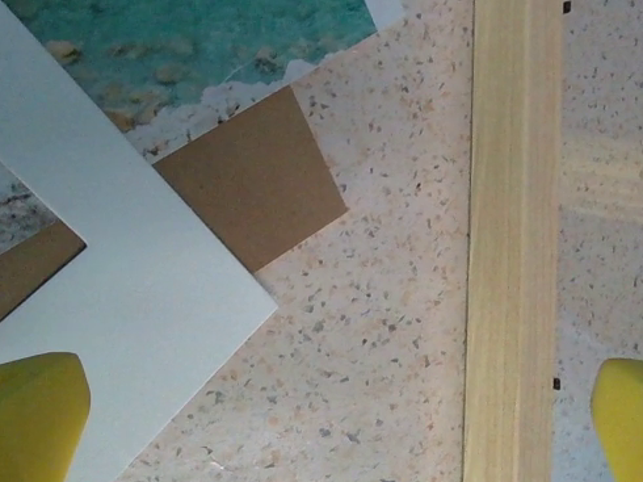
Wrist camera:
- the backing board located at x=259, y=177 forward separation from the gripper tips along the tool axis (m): 0.07
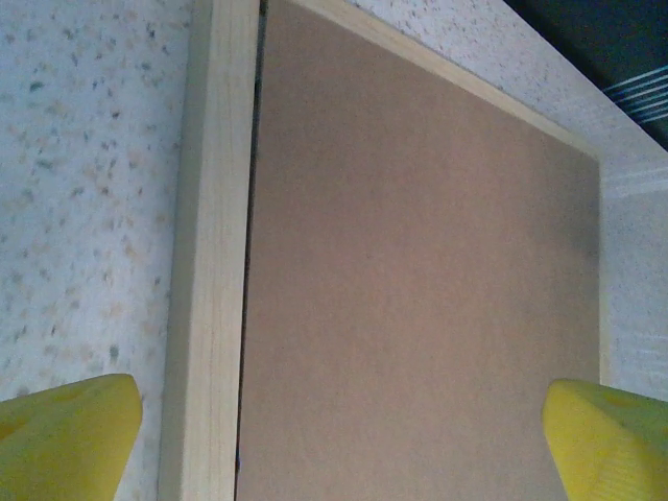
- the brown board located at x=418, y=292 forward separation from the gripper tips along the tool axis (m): 0.12
